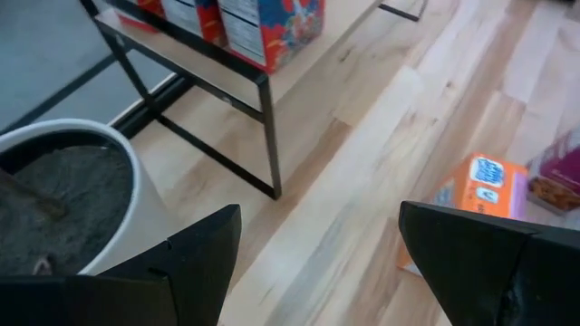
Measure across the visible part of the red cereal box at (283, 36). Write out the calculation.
Actual size ≈ 7.2 cm
Opposite edges: (227, 36), (316, 36)
Size in the image = 316 - 227 = 89 px
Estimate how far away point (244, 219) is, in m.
0.325
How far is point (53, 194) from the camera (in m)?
0.209
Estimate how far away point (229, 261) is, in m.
0.093
